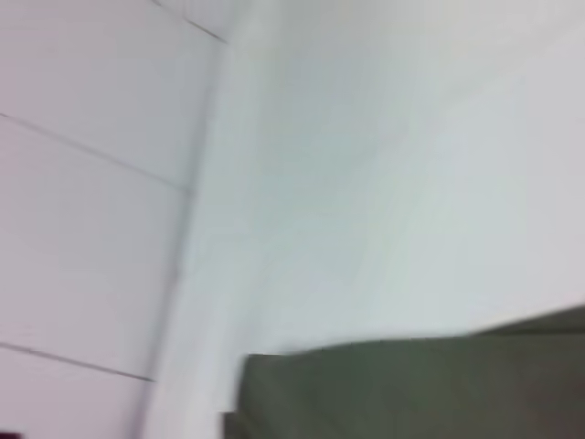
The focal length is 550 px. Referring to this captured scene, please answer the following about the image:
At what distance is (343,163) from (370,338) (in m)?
0.258

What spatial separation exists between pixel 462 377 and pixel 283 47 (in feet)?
2.665

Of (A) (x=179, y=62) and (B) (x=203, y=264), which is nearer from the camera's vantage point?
(B) (x=203, y=264)

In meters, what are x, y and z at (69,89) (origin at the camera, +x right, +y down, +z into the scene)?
(-0.442, -0.256, 1.082)

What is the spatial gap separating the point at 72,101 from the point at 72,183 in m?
0.168

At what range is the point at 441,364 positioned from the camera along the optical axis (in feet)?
1.367

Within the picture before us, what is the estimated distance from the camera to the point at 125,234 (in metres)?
1.064

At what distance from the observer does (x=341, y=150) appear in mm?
711

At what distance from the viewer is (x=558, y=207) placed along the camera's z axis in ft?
1.244

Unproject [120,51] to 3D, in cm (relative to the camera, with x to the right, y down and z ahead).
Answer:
(-36.9, -35.4, 116.4)

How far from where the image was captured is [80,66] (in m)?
1.108

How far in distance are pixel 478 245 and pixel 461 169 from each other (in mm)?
82

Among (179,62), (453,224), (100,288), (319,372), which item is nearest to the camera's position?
(453,224)

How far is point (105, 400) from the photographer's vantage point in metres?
0.965

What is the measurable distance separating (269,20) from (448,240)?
89.7 centimetres

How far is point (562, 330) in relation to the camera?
1.115 ft

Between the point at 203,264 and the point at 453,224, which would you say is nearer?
the point at 453,224

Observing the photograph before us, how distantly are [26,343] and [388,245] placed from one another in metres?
0.679

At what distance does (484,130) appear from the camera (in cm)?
47.8

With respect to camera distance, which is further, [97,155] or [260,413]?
[97,155]

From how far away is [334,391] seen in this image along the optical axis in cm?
52.4

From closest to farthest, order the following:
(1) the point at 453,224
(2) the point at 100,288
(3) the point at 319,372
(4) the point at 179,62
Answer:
(1) the point at 453,224 < (3) the point at 319,372 < (2) the point at 100,288 < (4) the point at 179,62

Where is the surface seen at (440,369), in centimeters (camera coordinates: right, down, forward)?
(10.6, 11.0, 41.6)
